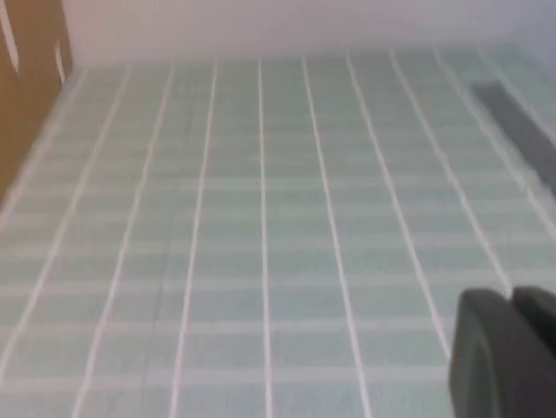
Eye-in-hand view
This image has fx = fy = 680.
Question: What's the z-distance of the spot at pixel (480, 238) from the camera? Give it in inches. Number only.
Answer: 18.5

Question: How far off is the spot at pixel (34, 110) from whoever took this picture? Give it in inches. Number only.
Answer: 24.0

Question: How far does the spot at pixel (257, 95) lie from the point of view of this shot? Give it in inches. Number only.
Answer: 27.3

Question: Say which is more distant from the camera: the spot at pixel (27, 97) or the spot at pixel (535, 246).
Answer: spot at pixel (27, 97)

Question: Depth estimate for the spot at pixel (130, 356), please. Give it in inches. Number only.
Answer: 14.8

